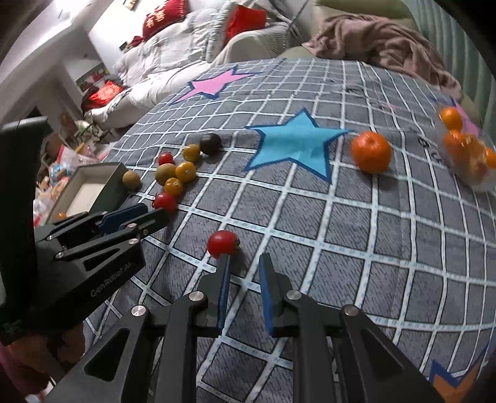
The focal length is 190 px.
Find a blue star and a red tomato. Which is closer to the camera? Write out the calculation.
Blue star: pixel (298, 140), depth ≈ 18.3 cm
Red tomato: pixel (223, 241), depth ≈ 12.9 cm
Compare the depths: 12.9 < 18.3
Closer to the camera: red tomato
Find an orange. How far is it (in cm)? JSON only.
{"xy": [371, 150], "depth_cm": 12.7}
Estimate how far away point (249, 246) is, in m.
0.143
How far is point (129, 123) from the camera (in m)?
1.627
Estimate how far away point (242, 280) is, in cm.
13.0
